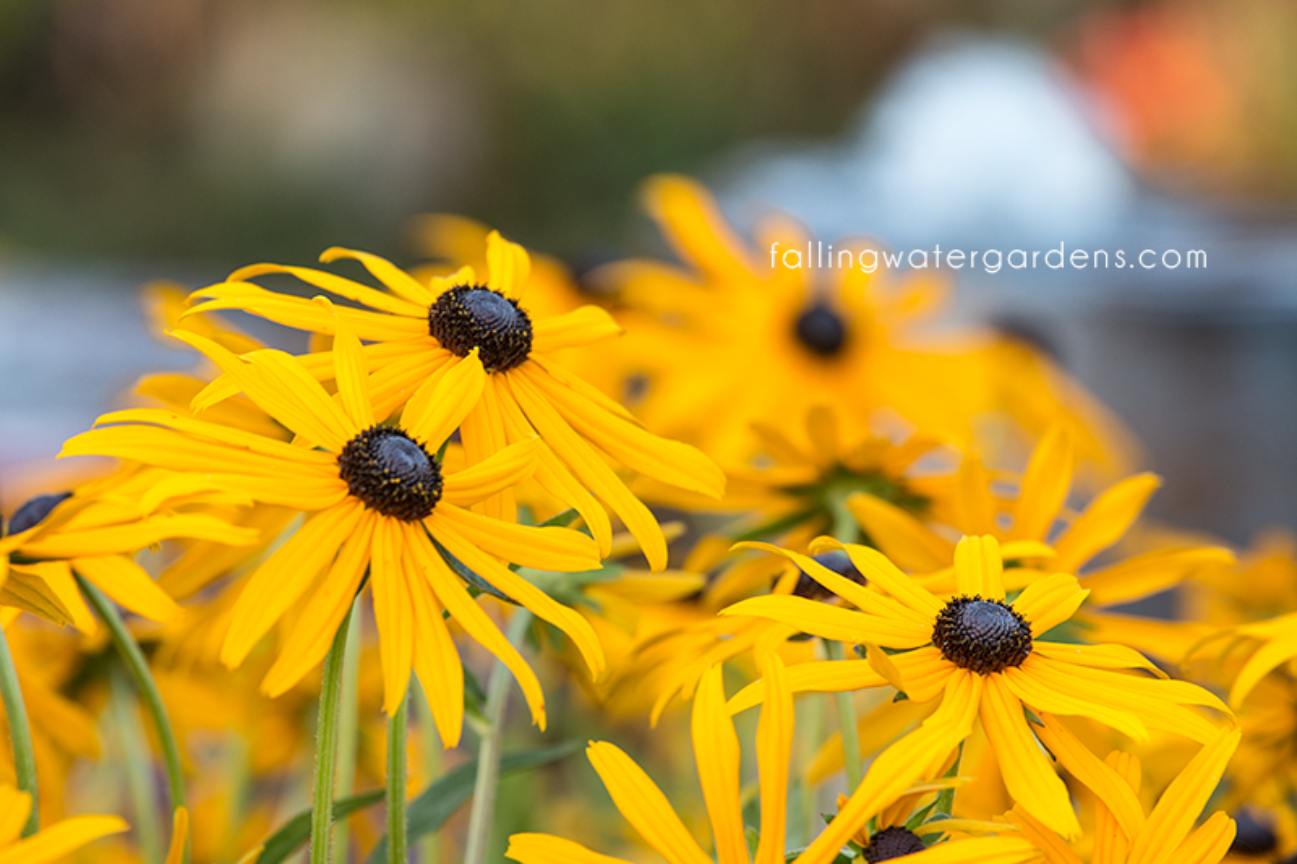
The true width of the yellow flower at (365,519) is 8 cm.
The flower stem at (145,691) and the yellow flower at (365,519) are 6 cm apart.
